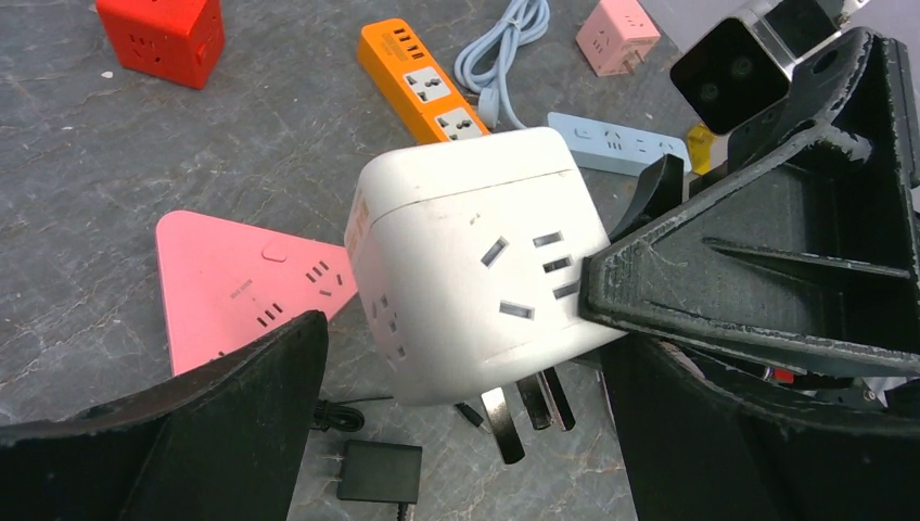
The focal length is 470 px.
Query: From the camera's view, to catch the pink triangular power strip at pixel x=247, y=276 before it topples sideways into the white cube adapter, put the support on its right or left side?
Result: right
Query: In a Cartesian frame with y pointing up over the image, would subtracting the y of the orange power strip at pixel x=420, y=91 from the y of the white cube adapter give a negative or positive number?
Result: negative
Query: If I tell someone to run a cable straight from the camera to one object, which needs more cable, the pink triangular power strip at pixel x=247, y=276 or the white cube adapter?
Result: the pink triangular power strip
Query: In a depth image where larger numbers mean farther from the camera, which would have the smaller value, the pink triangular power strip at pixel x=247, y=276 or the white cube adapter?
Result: the white cube adapter
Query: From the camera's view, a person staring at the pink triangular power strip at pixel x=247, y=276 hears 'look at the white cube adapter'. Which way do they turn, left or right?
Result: right
